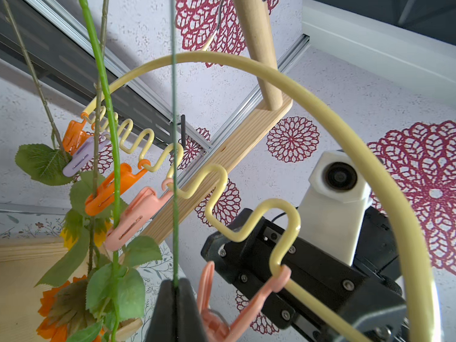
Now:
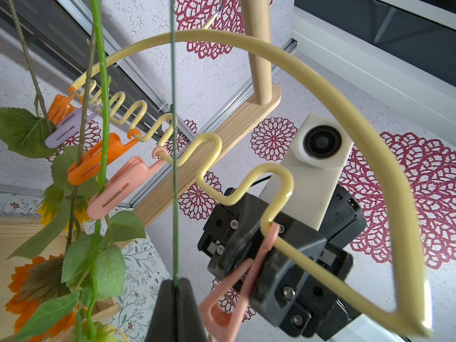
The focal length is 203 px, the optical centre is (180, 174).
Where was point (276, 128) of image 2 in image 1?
[293, 128]
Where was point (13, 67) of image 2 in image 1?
[32, 98]
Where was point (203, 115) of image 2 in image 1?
[215, 122]
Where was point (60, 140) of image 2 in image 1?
[76, 168]
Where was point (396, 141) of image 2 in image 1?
[433, 132]
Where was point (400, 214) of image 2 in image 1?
moved
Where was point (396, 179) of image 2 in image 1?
moved
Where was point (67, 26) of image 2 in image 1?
[77, 55]
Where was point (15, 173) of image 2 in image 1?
[39, 194]
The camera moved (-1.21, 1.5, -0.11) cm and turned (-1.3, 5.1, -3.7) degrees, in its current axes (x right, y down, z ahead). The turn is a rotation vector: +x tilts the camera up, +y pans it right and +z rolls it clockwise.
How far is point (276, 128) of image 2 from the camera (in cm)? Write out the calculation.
Same point in image 1: (293, 128)
Lens distortion: small
With the camera's turn undone = (293, 128) rotated by (1.3, -5.1, 3.7) degrees = (274, 132)
Disparity in y = 132 - 128 = 4 px, too small to triangulate
Depth ≈ 78.3 cm
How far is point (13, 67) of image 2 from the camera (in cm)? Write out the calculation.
Same point in image 1: (32, 98)
Lens distortion: small, but non-square pixels can throw off triangulation
Depth ≈ 37.8 cm
